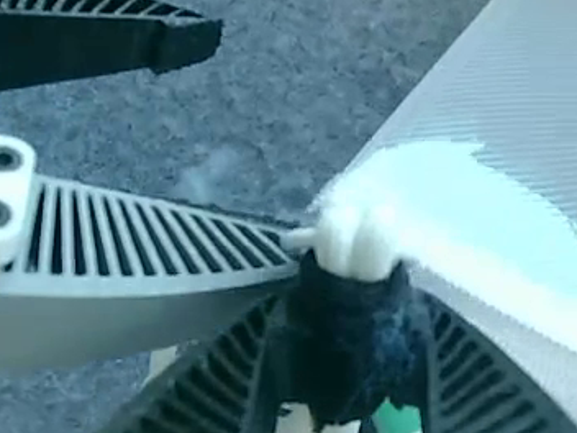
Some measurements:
The range from the camera to the spot at pixel (210, 41) is 18.1 cm.
Relative to the camera, the spot at pixel (512, 92) sits at a depth of 26.1 cm.
Relative to the camera, the spot at pixel (463, 184) sits at a depth of 24.5 cm.
Along the camera's viewing axis, the spot at pixel (307, 122) is 26.5 cm out.
The camera sees the spot at pixel (215, 36) at a depth of 18.1 cm.
Measured from the camera, the spot at pixel (512, 89) is 26.1 cm away.
